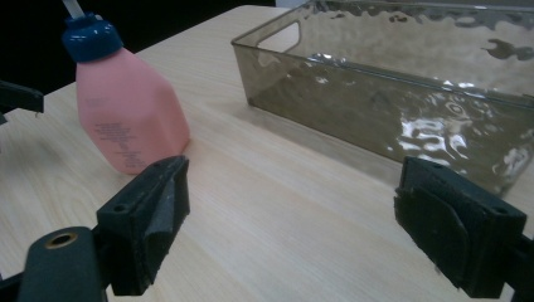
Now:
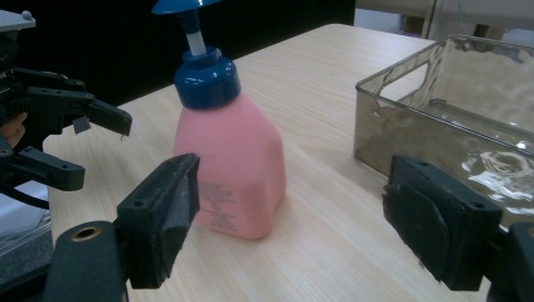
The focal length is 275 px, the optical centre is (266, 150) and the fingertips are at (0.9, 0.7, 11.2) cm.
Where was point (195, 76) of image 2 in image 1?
[79, 34]
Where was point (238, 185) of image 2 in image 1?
[134, 122]
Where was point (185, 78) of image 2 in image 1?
[70, 37]
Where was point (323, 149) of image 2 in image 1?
[224, 103]
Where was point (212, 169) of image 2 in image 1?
[109, 110]
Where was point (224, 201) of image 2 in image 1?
[128, 139]
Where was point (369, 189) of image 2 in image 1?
[258, 124]
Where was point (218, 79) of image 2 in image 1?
[99, 36]
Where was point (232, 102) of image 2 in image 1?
[115, 54]
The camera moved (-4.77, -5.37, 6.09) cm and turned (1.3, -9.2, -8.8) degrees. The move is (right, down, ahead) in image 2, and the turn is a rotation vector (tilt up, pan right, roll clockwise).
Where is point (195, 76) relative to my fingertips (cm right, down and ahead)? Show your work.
In image 1: (79, 34)
Lens distortion: small
With the camera's turn undone = (79, 34) rotated by (-1.3, 9.2, 8.8) degrees = (156, 29)
Disparity in y = 29 - 76 = -47 px
Pixels from centre = 29 - 150 = -121 px
Depth = (focal length × move down - pixels from centre × move ahead) / disparity = (275 × (-5.37) - (-121) × 6.09) / (-47) = (-1476.75 - (-736.89)) / (-47) = -739.86 / (-47) = 15.7 cm
Right of the camera = (x - centre x) × depth / focal length = (195 - 266) × 15.7 / 275 = -4.1 cm
Down from the camera = (y - centre y) × depth / focal length = (76 - 150) × 15.7 / 275 = -4.2 cm
Offset = (right, down, depth) - fingertips = (-4.1, -4.2, 15.7) - (0.9, 0.7, 11.2) = (-5.0, -4.9, 4.5) cm
Would closing now pinch that exact spot? no
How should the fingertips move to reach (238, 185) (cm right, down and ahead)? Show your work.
In image 1: (134, 122)
Lens distortion: small
With the camera's turn undone = (134, 122) rotated by (-1.3, 9.2, 8.8) degrees = (190, 114)
Disparity in y = 114 - 185 = -71 px
Pixels from centre = 114 - 150 = -36 px
Depth = (focal length × move down - pixels from centre × move ahead) / disparity = (275 × (-5.37) - (-36) × 6.09) / (-71) = (-1476.75 - (-219.24)) / (-71) = -1257.51 / (-71) = 17.7 cm
Right of the camera = (x - centre x) × depth / focal length = (238 - 266) × 17.7 / 275 = -1.8 cm
Down from the camera = (y - centre y) × depth / focal length = (185 - 150) × 17.7 / 275 = 2.3 cm
Offset = (right, down, depth) - fingertips = (-1.8, 2.3, 17.7) - (0.9, 0.7, 11.2) = (-2.7, 1.6, 6.5) cm
Would closing now pinch that exact spot? no
